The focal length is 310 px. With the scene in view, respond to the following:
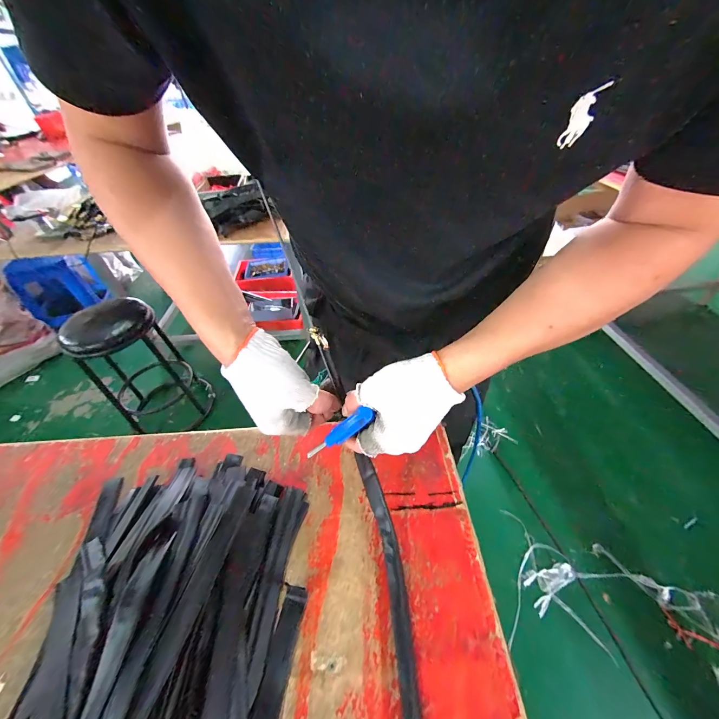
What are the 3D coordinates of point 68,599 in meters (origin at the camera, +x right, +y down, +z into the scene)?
(-0.317, 0.261, 0.337)

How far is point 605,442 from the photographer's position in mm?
1305

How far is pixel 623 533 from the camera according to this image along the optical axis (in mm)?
1074

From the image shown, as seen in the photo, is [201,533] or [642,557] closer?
[201,533]

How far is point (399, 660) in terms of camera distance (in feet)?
1.032

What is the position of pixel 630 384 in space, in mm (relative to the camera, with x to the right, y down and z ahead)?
(1224, 111, 1395)

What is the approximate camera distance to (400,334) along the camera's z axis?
46.7 centimetres

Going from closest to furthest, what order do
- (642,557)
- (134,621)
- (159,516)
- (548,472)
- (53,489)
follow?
(134,621)
(159,516)
(53,489)
(642,557)
(548,472)

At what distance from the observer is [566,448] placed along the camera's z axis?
130.9 cm

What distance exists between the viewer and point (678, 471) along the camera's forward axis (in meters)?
1.148

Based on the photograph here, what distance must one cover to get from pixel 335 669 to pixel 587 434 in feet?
4.696

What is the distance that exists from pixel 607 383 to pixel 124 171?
5.900ft

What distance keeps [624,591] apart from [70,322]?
6.542 feet

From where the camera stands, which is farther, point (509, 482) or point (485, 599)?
point (509, 482)

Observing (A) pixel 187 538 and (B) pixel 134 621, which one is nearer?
(B) pixel 134 621

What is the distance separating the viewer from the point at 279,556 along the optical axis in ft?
1.254

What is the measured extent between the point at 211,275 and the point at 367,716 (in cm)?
45.8

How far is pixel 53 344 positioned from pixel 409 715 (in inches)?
96.66

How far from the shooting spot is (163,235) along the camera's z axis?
305 millimetres

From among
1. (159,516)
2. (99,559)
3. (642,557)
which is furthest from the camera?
(642,557)

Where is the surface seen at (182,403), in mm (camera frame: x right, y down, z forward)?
(-826, 204, 1443)

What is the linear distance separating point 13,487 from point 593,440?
175.1 cm

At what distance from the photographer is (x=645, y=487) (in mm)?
1164
